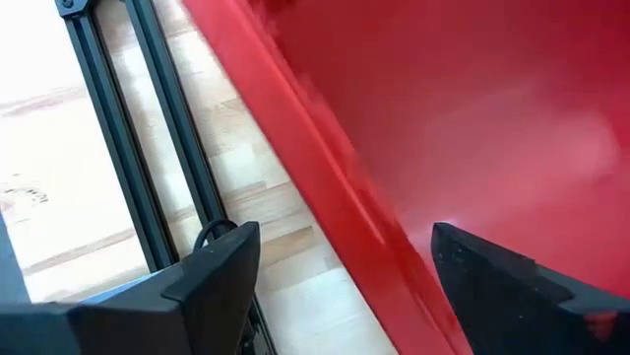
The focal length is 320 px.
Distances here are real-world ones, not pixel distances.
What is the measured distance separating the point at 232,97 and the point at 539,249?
0.969ft

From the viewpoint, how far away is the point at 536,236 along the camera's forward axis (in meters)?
0.249

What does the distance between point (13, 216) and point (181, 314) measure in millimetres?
341

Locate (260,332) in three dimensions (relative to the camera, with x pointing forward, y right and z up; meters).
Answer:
(0.266, -0.048, -0.127)

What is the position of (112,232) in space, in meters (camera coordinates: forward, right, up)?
(0.288, -0.187, -0.047)

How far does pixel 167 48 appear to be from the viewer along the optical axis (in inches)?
11.49

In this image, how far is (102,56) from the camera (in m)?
0.283

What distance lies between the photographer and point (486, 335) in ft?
0.246

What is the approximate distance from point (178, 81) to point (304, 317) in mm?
247

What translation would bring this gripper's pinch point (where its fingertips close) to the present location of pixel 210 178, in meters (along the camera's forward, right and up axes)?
(0.180, -0.108, 0.020)

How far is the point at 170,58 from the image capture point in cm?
29.2

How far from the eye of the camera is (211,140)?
299 millimetres

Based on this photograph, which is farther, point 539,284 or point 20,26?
point 20,26

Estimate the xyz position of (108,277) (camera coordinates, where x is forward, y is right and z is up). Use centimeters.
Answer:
(28.6, -19.0, -8.8)

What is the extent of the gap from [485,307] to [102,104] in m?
0.329

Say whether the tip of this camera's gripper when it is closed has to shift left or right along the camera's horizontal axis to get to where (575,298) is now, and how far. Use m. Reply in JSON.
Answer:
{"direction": "right", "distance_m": 0.038}

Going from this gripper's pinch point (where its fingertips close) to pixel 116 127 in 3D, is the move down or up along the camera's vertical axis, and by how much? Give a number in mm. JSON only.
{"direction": "up", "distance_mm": 66}

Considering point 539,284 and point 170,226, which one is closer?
point 539,284

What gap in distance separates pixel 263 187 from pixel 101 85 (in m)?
0.172

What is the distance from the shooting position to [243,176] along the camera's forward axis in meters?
0.301

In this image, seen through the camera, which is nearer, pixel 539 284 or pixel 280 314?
pixel 539 284

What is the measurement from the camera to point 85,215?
28.9 cm

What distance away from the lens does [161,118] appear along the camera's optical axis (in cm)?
29.2

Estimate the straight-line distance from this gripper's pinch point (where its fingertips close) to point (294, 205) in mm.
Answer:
196

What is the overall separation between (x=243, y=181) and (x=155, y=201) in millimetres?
81
